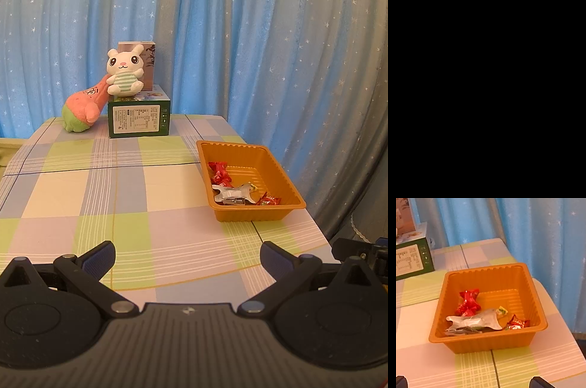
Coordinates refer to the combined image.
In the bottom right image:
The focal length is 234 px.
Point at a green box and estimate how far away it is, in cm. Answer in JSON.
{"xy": [403, 262], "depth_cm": 75.0}
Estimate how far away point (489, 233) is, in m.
0.988
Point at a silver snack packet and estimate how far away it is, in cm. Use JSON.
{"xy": [474, 322], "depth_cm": 48.8}
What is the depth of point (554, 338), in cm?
45.4
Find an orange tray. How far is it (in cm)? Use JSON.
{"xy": [537, 299], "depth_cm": 45.7}
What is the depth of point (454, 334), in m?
0.442
